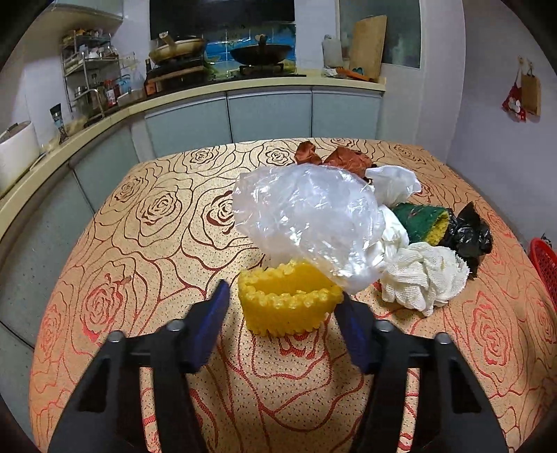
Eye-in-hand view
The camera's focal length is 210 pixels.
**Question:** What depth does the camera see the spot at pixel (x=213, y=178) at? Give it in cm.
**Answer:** ~28.6cm

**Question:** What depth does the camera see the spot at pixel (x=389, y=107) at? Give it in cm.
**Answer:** ~80.8cm

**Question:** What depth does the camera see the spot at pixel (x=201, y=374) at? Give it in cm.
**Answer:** ~11.0cm

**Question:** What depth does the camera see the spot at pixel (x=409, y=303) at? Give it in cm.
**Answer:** ~11.5cm

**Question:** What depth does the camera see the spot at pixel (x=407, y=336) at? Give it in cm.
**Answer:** ~6.7cm

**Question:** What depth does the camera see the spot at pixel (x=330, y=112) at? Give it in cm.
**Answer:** ~84.7cm

